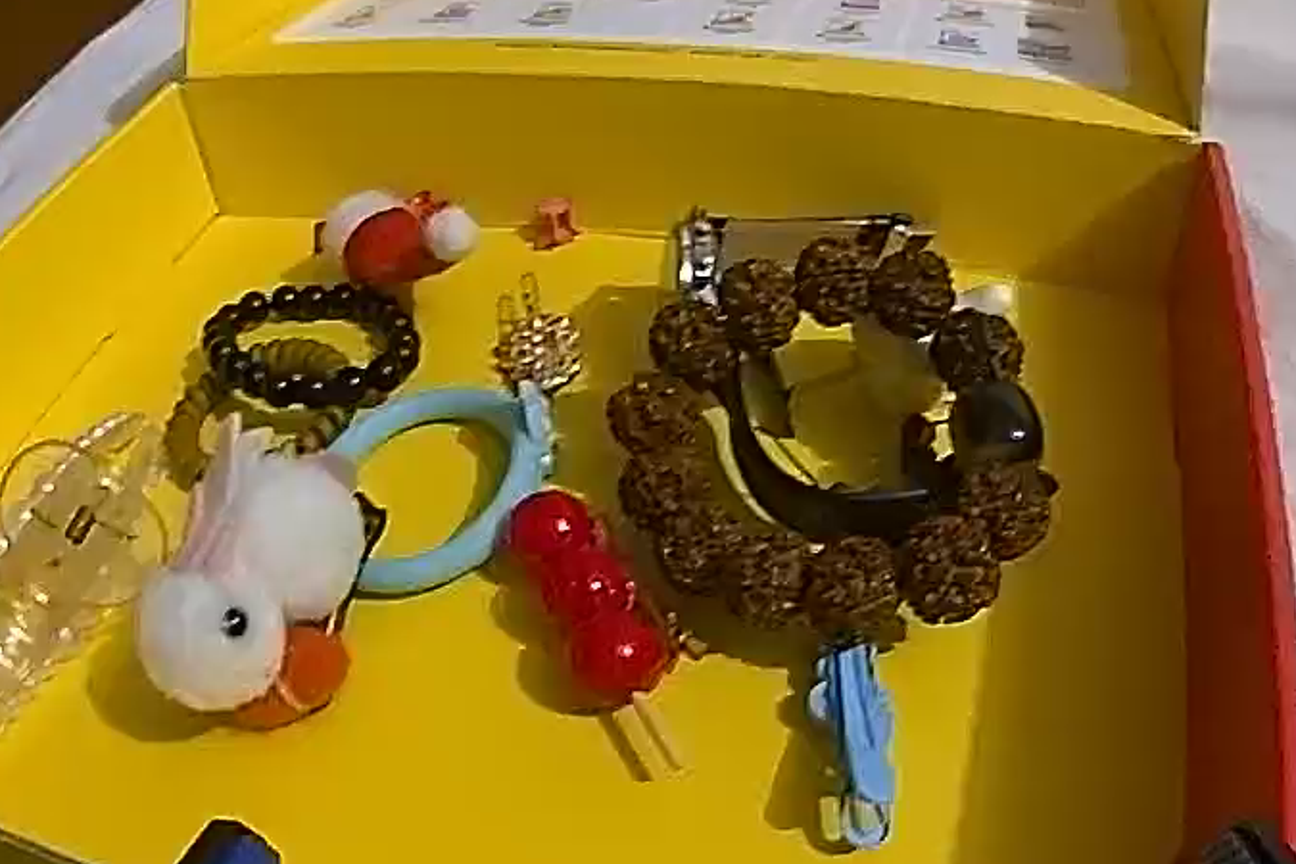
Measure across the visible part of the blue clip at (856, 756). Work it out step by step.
True size ≈ 3.9 cm
Endpoints: (843, 645), (868, 849)
Size in pixels = sqrt((868 - 843)^2 + (849 - 645)^2) = 206 px
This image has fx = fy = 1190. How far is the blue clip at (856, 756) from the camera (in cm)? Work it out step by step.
Depth = focal length * true size / size in pixels = 1190 * 3.9 / 206 = 22.5 cm
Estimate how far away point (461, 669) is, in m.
0.238
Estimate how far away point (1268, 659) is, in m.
0.175
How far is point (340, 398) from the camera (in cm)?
28.5
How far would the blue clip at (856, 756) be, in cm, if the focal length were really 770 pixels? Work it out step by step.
Depth = focal length * true size / size in pixels = 770 * 3.9 / 206 = 14.6 cm
